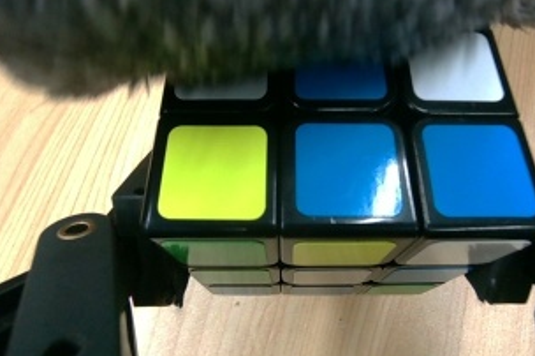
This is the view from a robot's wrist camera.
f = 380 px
<question>will need to grip the multicoloured plastic puzzle cube at 345,182, how wide is it
(in cm)</question>
<answer>6.9cm</answer>
